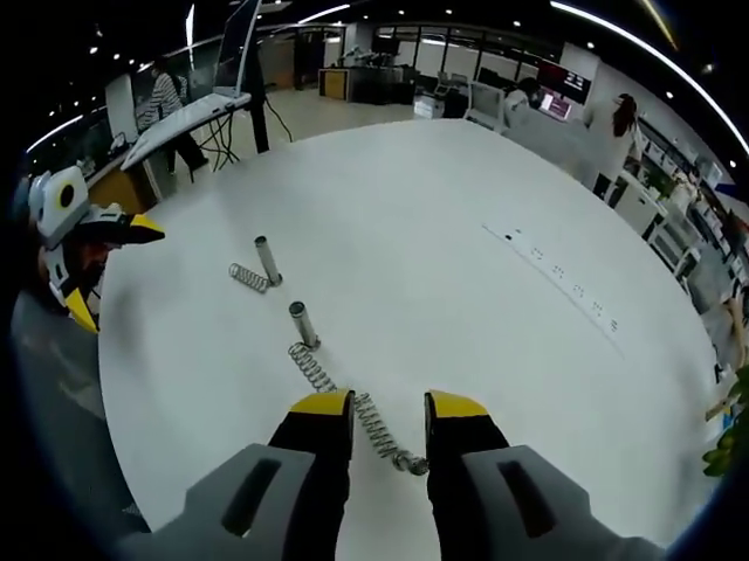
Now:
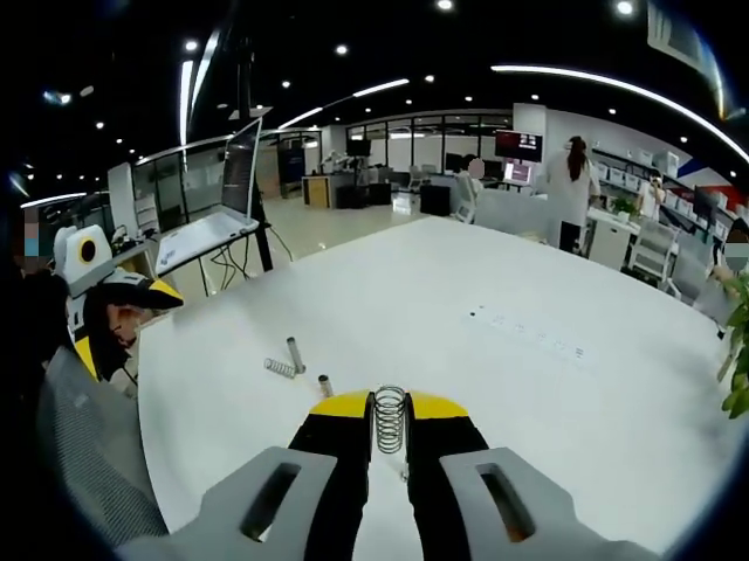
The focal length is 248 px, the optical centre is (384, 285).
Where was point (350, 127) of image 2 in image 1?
[379, 27]
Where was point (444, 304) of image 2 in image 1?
[472, 215]
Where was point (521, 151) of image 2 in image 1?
[565, 87]
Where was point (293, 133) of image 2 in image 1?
[314, 28]
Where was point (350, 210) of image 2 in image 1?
[367, 106]
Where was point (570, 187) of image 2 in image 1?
[611, 141]
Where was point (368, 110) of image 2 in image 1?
[401, 12]
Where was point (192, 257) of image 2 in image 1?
[165, 143]
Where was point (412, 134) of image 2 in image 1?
[446, 44]
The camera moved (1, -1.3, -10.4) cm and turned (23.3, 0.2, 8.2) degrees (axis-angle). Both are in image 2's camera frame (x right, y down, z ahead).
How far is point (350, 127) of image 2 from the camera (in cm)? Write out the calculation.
In image 1: (379, 27)
Lens distortion: too large to triangulate
Estimated depth ≈ 528.9 cm
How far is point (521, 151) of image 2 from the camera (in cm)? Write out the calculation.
In image 1: (565, 87)
Lens distortion: too large to triangulate
Estimated depth ≈ 246.0 cm
